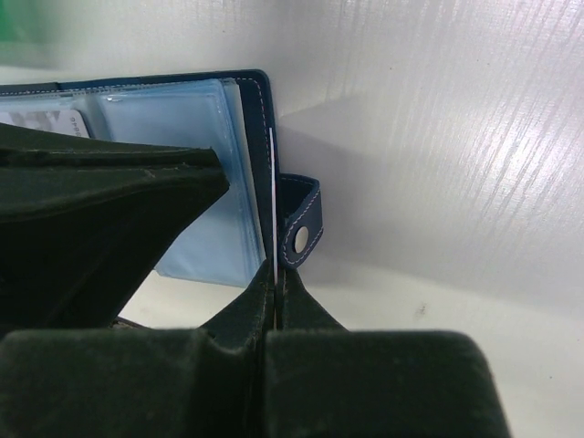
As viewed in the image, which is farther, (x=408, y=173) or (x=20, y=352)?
(x=408, y=173)

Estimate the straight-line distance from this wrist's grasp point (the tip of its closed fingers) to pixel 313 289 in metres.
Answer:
0.035

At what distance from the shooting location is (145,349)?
0.033 meters

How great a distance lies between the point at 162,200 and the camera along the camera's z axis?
0.402ft

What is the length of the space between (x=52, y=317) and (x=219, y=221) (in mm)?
80

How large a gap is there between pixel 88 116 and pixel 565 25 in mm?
181

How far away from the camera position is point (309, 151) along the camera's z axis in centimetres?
14.3

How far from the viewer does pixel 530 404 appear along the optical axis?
0.550 ft

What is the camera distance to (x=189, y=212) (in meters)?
0.137

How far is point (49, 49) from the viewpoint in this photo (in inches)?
6.26

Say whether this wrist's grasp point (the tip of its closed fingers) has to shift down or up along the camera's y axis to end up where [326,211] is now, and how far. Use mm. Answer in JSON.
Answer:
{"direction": "up", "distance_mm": 24}

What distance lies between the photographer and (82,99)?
0.522 ft

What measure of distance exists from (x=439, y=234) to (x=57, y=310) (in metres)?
0.135

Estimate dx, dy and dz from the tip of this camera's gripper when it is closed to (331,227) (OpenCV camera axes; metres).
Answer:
(0.022, -0.017, 0.007)

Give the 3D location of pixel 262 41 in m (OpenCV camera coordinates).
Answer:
(-0.012, -0.065, 0.129)

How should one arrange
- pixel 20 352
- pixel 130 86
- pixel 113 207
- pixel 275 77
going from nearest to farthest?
1. pixel 20 352
2. pixel 113 207
3. pixel 275 77
4. pixel 130 86

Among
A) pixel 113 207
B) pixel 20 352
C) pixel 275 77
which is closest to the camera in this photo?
pixel 20 352

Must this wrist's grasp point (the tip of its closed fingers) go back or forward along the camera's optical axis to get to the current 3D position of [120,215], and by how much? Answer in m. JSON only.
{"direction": "back", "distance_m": 0.036}

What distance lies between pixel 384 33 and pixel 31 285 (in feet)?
0.437

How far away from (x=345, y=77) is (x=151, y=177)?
0.074m

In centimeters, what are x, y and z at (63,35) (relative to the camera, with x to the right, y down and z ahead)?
(-10.0, -8.0, 15.3)

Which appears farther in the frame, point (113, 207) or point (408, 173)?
point (408, 173)

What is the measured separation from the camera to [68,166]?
0.102 m

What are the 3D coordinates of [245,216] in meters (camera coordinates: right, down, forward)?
(-0.023, -0.002, 0.165)

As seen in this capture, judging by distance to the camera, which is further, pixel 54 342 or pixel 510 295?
pixel 510 295

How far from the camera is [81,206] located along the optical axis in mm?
96

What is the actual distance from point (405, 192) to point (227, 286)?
0.108 m
